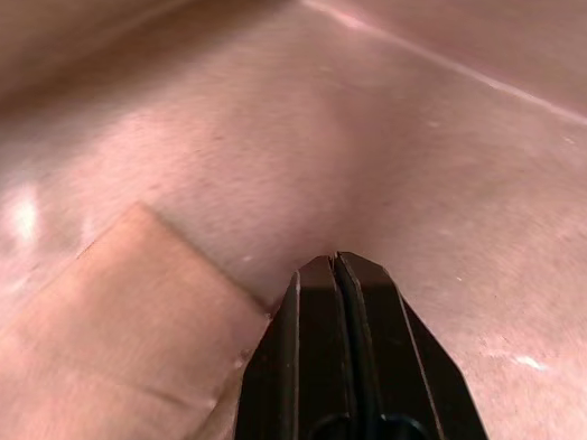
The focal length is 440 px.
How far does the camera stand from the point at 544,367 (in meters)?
0.10

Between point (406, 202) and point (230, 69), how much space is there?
2.14 inches

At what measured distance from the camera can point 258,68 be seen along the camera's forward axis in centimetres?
11.2

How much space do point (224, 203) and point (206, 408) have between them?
4.3cm

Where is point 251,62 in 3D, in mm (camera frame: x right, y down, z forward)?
(-11, -40, 112)

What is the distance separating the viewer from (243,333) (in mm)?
87

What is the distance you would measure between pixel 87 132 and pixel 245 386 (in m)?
0.07

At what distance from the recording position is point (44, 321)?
0.277 feet

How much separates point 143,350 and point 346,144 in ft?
0.21

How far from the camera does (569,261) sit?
4.14 inches

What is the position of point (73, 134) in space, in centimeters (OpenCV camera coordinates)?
(-5.0, -1.9, 10.0)

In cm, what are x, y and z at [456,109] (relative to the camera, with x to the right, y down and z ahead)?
(4.2, -2.9, 11.3)

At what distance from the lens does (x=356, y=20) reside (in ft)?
0.38

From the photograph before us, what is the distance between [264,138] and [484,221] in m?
0.06

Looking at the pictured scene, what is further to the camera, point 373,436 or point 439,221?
point 439,221

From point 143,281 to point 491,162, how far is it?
0.09 m

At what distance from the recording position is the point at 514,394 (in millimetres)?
94

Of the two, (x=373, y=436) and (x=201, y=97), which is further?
(x=201, y=97)

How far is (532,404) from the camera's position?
0.310 ft

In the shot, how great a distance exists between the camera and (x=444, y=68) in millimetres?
116
